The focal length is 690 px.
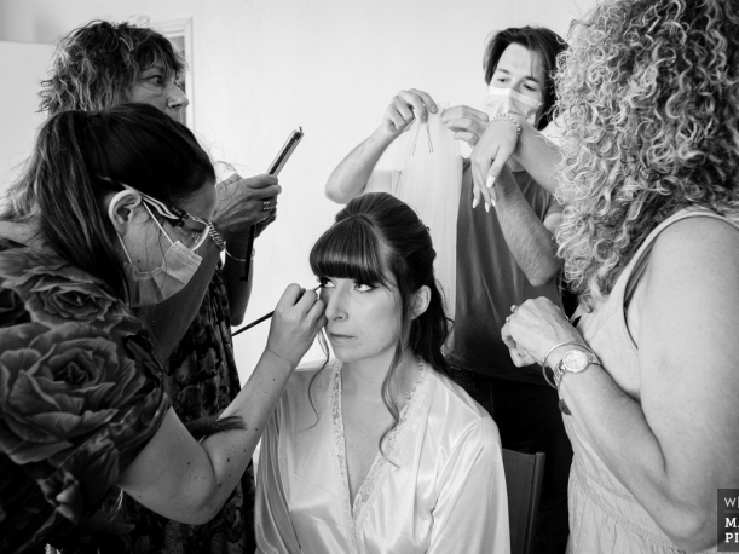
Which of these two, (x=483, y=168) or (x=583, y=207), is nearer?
(x=583, y=207)

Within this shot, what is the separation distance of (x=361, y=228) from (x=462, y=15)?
1.87 meters

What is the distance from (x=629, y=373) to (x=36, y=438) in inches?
30.3

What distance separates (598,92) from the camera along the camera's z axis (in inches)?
39.1

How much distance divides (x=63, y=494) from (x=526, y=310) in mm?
747

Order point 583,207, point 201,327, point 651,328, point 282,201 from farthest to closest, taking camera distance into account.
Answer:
point 282,201 > point 201,327 > point 583,207 > point 651,328

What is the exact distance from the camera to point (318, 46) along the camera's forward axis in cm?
353

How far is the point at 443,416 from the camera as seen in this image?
1541 millimetres

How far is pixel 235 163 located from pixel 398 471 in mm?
2738

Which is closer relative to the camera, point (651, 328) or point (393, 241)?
point (651, 328)

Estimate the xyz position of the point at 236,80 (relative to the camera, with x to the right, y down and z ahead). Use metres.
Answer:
(-0.73, -1.07, 3.78)

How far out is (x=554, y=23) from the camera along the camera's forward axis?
2.88 m

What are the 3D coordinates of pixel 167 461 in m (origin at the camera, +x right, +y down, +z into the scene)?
(-0.27, 0.25, 0.94)

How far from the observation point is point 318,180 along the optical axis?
363 cm

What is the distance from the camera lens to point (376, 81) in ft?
11.2

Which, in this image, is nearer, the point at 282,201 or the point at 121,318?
the point at 121,318

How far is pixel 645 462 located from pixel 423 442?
73cm

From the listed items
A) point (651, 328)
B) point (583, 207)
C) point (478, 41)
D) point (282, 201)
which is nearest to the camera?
point (651, 328)

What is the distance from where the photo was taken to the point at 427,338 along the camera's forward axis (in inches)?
66.6

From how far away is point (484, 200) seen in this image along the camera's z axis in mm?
1775

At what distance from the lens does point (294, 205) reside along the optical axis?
372 cm

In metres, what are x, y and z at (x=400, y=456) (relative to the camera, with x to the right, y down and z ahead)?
(0.07, 0.40, 1.52)

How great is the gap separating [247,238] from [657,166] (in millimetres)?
1075
